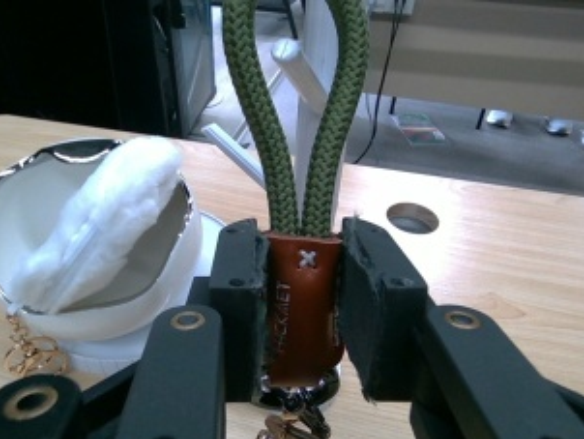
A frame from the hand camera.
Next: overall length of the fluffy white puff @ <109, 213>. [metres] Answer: About 0.111 metres, I think.
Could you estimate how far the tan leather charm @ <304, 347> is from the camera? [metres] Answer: I'd say 0.091 metres.
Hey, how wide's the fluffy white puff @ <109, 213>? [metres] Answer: I'd put it at 0.036 metres.
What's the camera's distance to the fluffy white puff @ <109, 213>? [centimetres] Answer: It's roughly 20.0 centimetres from the lens.
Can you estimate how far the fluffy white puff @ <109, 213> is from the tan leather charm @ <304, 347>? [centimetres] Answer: roughly 14.1 centimetres
